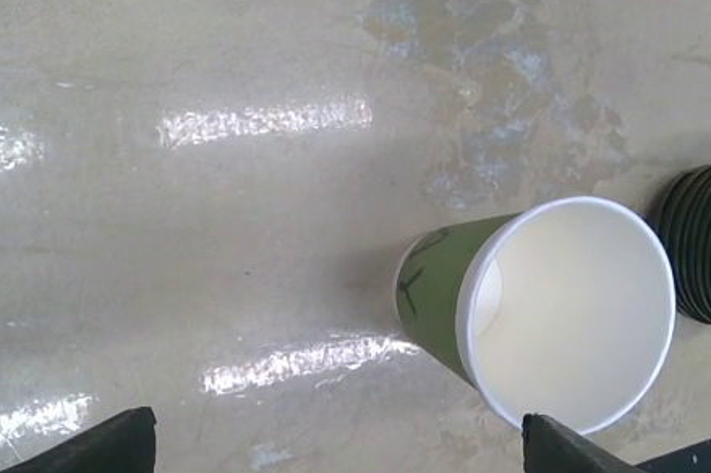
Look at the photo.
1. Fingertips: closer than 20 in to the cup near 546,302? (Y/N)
Y
